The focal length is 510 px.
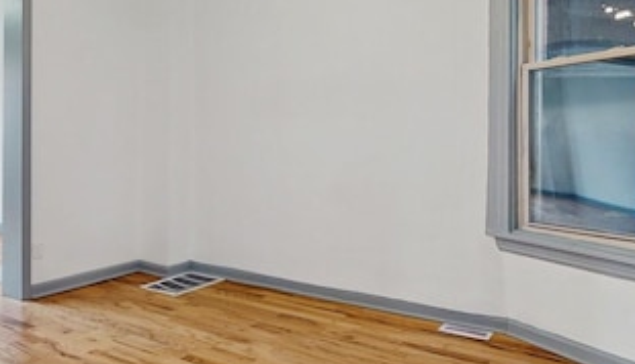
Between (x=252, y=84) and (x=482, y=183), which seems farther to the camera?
(x=252, y=84)

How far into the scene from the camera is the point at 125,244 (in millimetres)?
4353

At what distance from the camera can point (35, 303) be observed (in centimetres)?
358

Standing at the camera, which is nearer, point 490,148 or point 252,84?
point 490,148

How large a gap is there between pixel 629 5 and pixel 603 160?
0.80 metres

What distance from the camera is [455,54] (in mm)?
3184

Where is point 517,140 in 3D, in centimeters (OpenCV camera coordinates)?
(117, -26, 305)

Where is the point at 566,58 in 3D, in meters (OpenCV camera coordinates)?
(1.36, -0.69, 2.82)

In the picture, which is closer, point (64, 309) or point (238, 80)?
point (64, 309)

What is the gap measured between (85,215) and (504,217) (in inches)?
123

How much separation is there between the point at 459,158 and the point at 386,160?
1.64 feet

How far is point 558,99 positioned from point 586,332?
1263 millimetres

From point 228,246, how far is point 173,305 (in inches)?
31.9

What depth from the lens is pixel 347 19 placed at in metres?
3.56

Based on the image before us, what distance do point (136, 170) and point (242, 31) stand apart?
1.54 meters

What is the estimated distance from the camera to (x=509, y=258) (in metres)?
3.13

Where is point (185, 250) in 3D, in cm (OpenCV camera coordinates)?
(-118, 59, 448)

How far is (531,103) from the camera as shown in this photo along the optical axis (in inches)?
119

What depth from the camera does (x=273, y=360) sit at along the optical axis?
2.77 m

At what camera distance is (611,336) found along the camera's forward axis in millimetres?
2675

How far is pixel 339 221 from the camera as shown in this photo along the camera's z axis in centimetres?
373
